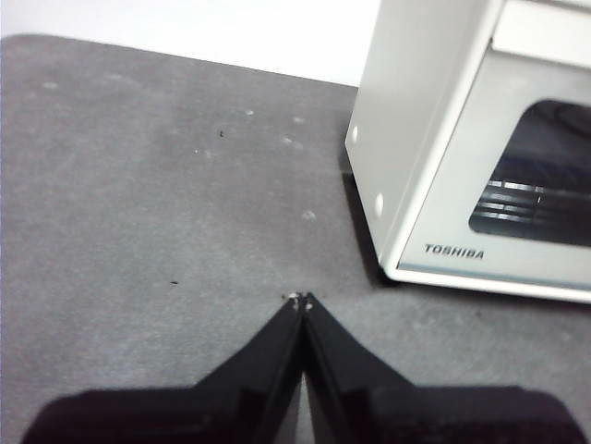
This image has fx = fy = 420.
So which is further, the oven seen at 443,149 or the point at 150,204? the point at 150,204
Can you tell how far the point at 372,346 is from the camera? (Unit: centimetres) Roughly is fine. It's roughly 27 cm from the lens.
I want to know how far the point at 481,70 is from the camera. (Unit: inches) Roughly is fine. It's 8 in away.
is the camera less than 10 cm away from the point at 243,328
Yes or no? No
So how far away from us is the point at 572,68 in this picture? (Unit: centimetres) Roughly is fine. Close to 20 cm.
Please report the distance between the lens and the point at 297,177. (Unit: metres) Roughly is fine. 0.43 m or so.
